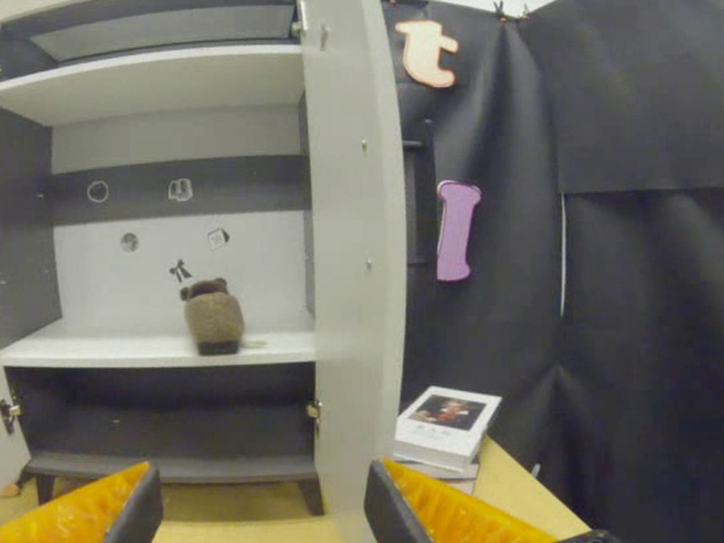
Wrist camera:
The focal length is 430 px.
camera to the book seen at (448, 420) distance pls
Approximately 76.6 centimetres
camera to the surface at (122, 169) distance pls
Approximately 69.7 centimetres
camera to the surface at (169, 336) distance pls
Approximately 57.9 centimetres
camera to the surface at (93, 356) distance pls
Approximately 45.8 centimetres
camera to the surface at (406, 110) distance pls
Approximately 110.5 centimetres
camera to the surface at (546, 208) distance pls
Approximately 116.8 centimetres
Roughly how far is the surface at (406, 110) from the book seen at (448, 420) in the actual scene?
Approximately 89.4 centimetres
